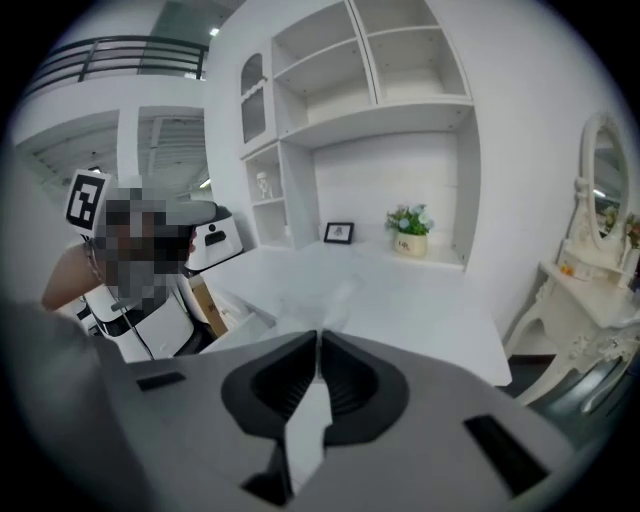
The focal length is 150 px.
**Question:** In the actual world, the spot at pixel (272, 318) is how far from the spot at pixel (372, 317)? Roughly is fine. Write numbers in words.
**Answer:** Nine inches.

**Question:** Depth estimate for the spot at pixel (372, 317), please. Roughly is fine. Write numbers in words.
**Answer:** Eleven inches.

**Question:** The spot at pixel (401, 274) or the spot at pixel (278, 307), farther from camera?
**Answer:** The spot at pixel (401, 274).

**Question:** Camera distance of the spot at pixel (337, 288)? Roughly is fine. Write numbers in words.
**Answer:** Sixteen inches.

